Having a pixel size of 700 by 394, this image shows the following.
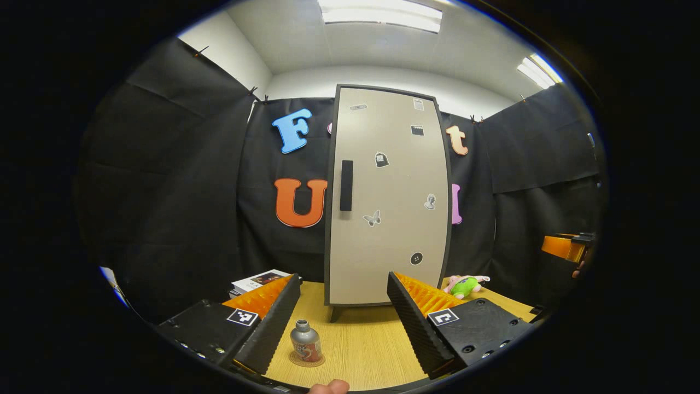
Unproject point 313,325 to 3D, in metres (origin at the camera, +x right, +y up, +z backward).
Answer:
(-0.117, -0.489, -0.434)

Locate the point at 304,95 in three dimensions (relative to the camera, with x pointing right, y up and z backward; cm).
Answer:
(-35.3, 94.8, -116.2)

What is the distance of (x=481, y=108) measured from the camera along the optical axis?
102.3 centimetres

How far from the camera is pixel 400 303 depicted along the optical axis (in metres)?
0.104

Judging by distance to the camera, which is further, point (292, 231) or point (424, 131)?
point (292, 231)

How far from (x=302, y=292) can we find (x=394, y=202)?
63.2cm

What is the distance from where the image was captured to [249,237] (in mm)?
846

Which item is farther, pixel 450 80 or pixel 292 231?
pixel 450 80

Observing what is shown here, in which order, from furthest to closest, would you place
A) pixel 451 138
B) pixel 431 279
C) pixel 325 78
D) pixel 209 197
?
1. pixel 325 78
2. pixel 451 138
3. pixel 209 197
4. pixel 431 279

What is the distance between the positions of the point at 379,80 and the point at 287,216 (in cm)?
146.5

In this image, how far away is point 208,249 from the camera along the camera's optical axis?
63.6 centimetres

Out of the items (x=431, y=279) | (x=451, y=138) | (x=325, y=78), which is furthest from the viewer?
(x=325, y=78)

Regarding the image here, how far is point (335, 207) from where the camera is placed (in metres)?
0.448

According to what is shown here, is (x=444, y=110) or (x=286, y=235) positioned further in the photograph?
(x=444, y=110)

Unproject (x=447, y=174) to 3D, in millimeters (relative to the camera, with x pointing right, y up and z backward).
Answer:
(300, 81, -465)

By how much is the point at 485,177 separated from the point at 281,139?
138.7cm

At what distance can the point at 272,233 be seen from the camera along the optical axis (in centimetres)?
84.9

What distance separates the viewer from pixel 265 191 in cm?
88.2

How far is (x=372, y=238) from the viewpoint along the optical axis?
1.456 feet

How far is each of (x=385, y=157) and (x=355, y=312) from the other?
2.080 feet

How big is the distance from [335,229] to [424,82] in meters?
1.641

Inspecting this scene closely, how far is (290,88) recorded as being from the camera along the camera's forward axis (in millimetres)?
1205

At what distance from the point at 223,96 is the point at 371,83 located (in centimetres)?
116.7
